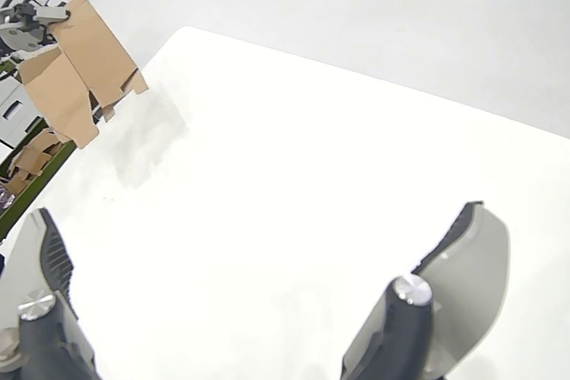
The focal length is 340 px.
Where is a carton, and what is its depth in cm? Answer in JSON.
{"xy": [85, 73], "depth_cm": 47.8}
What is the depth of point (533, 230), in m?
0.249
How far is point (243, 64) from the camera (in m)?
0.550
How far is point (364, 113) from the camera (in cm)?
38.4
